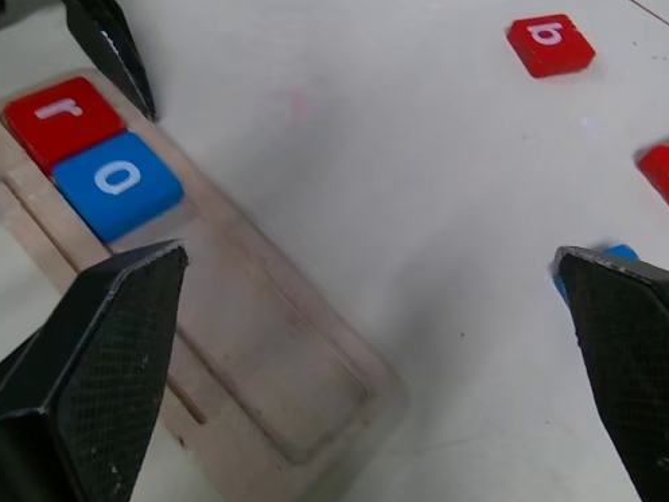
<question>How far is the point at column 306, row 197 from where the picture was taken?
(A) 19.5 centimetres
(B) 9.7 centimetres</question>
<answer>(A)</answer>
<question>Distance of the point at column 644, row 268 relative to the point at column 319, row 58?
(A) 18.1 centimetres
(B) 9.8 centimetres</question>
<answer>(A)</answer>
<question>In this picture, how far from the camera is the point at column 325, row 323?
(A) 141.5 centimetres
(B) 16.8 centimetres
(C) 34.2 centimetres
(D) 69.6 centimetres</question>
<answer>(B)</answer>
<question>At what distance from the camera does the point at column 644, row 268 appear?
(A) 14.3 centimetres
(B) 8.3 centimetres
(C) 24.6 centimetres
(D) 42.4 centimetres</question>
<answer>(B)</answer>
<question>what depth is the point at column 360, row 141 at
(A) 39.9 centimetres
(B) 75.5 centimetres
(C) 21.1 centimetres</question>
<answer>(C)</answer>
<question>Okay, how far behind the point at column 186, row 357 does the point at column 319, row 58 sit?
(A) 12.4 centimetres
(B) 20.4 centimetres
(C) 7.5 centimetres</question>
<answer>(C)</answer>
